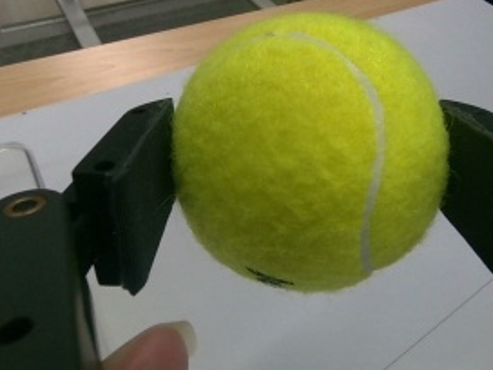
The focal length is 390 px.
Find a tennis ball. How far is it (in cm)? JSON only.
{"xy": [309, 133], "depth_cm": 8.0}
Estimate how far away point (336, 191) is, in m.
0.081
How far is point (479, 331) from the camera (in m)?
0.243
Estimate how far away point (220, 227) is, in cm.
9.2
